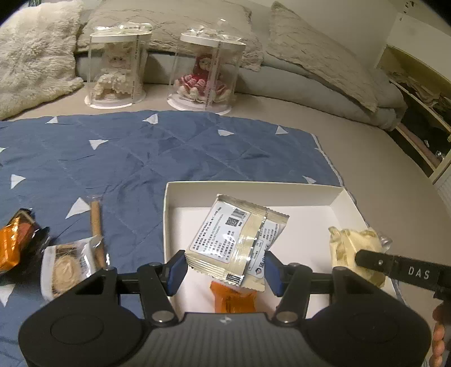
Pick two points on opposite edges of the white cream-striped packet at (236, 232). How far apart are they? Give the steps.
True size ≈ 6.4 cm
Opposite edges: (220, 281), (248, 201)
Size in the image = sqrt((248 - 220)^2 + (281 - 201)^2) = 85 px
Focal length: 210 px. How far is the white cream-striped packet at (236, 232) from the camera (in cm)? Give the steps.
Depth = focal length * true size / size in the image = 210 * 6.4 / 85 = 15.8 cm
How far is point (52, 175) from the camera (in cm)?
27.3
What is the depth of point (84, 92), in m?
0.502
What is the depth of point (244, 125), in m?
0.493
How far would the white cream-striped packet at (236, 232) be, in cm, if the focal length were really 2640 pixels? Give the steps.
Depth = focal length * true size / size in the image = 2640 * 6.4 / 85 = 198.8 cm
